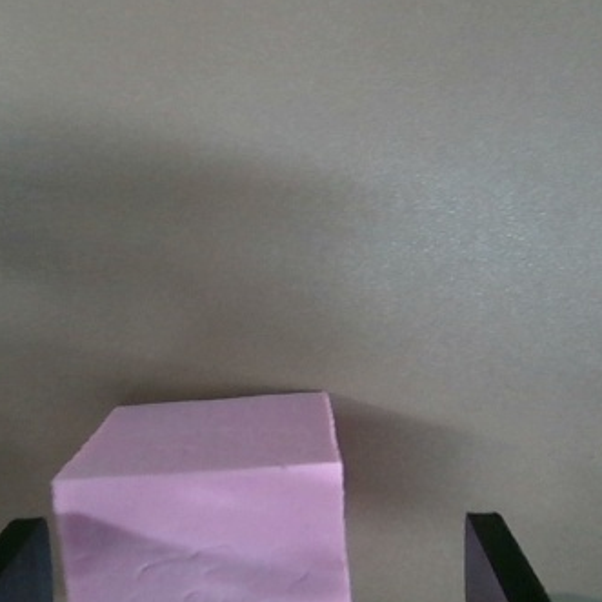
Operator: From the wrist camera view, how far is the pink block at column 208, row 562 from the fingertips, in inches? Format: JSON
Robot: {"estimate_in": 0.8}
